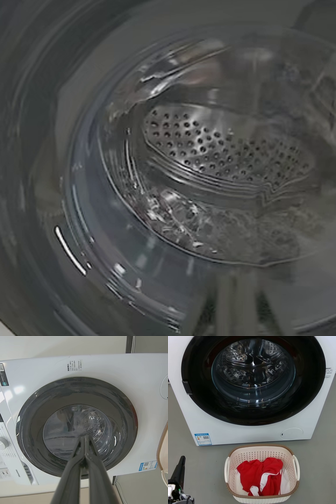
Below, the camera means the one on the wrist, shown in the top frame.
relative depth point [99, 207] wrt point [233, 50]: 84 millimeters
sensor-to-point [228, 60] distance: 450 millimeters
depth reading for point [44, 237]: 514 millimeters
point [323, 41] camera distance: 414 millimeters
point [26, 332] range from camera: 556 millimeters
point [243, 247] distance from viewpoint: 551 millimeters
point [233, 50] / point [323, 41] distance: 69 millimeters
